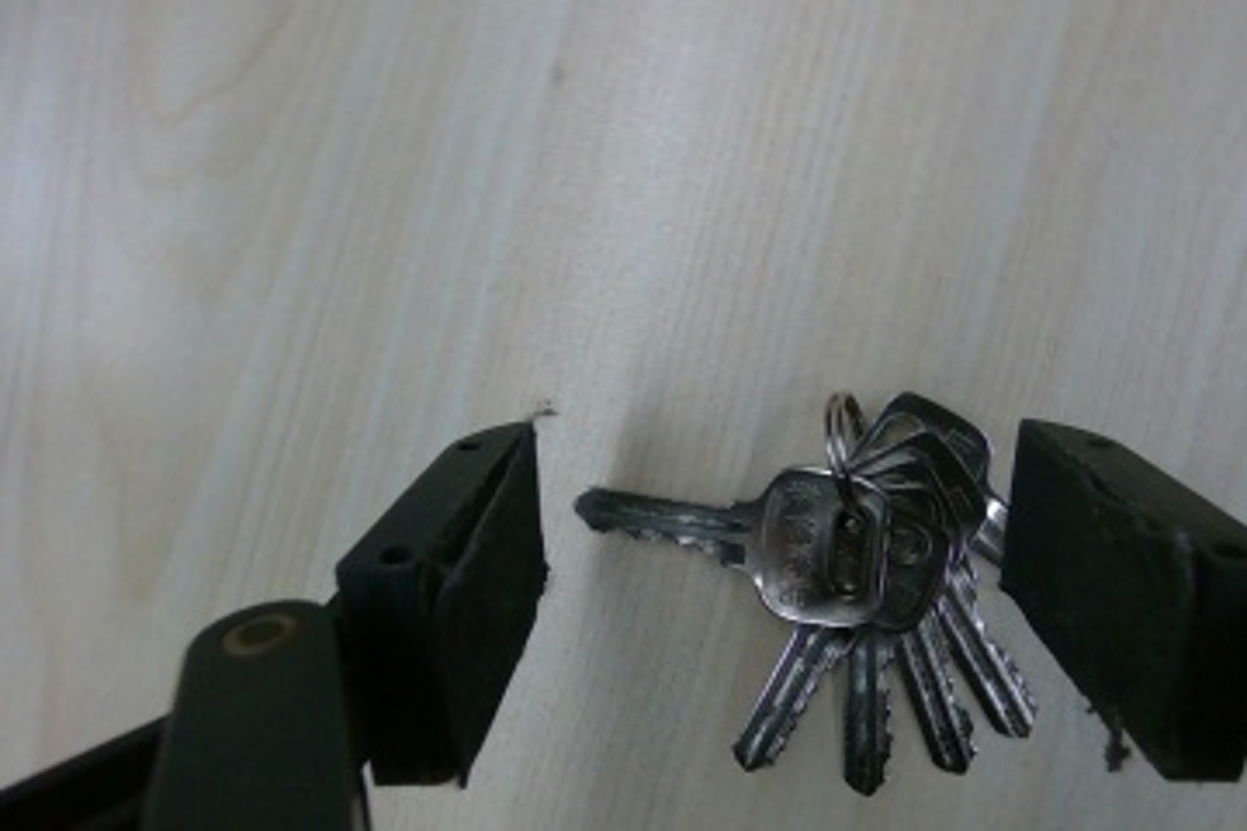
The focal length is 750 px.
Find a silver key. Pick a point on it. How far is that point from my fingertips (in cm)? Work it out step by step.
Where the fingertips would meet: pixel (781, 465), depth: about 11.4 cm
Silver key: pixel (791, 538), depth: about 11.9 cm
Forward = object depth - fingertip depth = 11.9 - 11.4 = 0.5 cm
Right of the fingertips: about 0.2 cm
Down from the fingertips: about 1.2 cm
Distance = sqrt(forward^2 + right^2 + down^2) = sqrt(0.5^2 + 0.2^2 + 1.2^2) = 1.3 cm
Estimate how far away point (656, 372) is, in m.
0.128
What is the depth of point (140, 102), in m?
0.137
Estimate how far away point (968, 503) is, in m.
0.119
